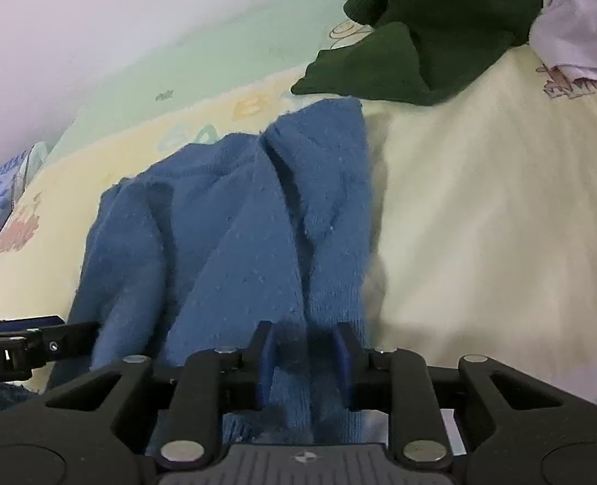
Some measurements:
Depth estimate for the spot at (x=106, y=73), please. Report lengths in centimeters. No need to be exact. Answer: 62cm.
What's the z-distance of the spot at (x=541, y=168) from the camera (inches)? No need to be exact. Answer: 7in.
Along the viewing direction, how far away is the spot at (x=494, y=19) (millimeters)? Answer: 252mm.
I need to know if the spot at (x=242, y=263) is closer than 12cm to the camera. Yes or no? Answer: No.
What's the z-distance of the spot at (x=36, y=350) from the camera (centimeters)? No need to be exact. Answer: 17cm.
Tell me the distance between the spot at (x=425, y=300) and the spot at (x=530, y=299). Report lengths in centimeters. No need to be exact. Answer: 5cm.
